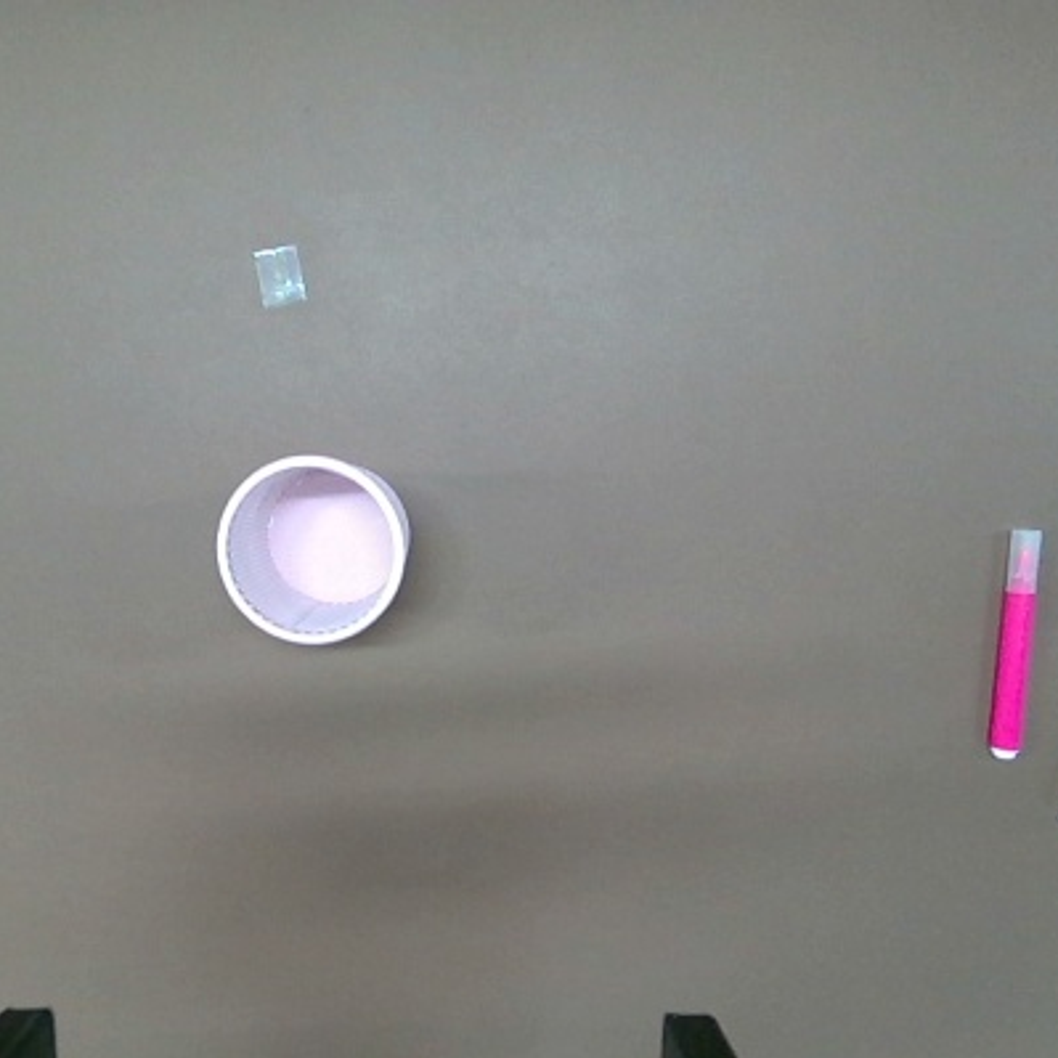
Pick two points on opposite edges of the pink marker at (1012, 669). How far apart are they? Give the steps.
Physical size ≈ 12.8 cm
Opposite edges: (1004, 756), (1027, 532)
Size in the image = √((1027 - 1004)² + (756 - 532)²) = 225 px
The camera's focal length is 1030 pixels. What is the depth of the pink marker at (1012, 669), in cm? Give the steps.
Depth = focal length × physical size / size in the image = 1030 × 12.8 / 225 = 58.6 cm
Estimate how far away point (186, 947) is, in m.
0.644
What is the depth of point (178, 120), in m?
0.548
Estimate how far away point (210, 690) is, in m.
0.610
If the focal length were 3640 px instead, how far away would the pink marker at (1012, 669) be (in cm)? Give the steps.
Depth = focal length × physical size / size in the image = 3640 × 12.8 / 225 = 207.1 cm
